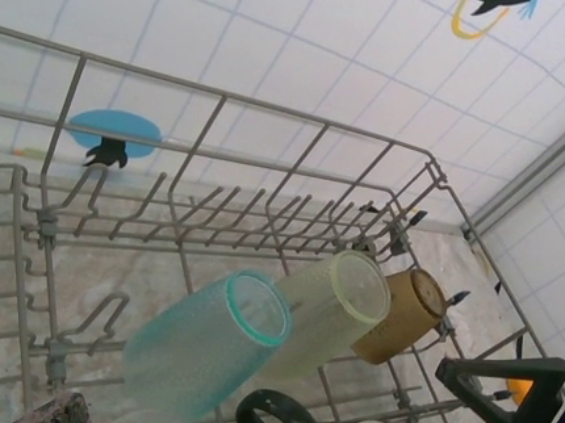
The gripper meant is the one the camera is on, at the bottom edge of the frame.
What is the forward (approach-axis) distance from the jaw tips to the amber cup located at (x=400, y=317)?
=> about 29.3 cm
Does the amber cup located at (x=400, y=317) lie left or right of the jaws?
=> right
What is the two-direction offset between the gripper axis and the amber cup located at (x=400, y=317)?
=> right 5.5 cm, then down 18.8 cm
